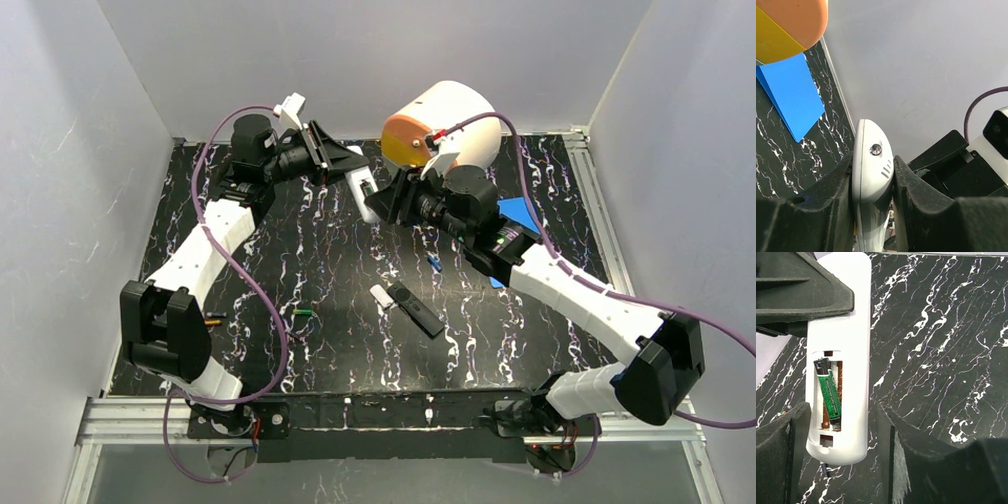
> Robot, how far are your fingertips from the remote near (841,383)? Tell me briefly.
The remote near (841,383) lies roughly 0.016 metres from the fingertips.
